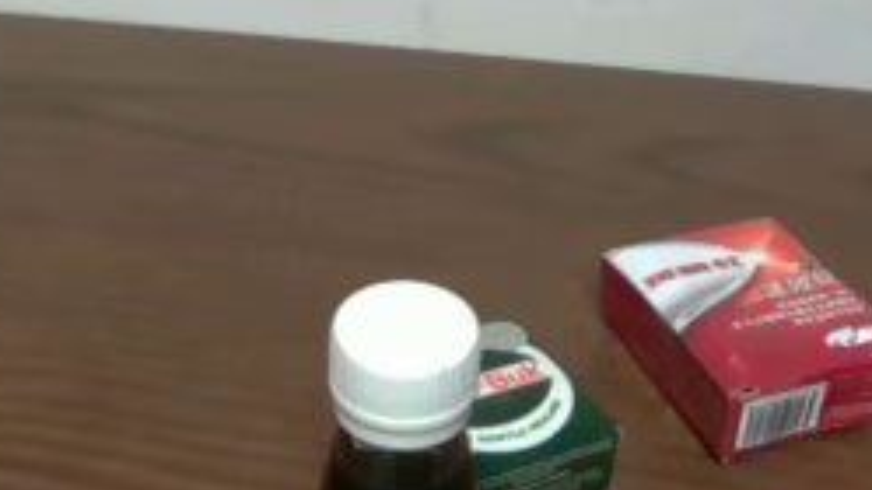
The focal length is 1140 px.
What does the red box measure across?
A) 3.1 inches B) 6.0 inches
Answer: A
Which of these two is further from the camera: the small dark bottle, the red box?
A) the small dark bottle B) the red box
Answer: B
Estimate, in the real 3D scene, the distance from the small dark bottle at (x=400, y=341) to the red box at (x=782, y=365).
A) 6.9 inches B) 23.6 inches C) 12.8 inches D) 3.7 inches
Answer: A
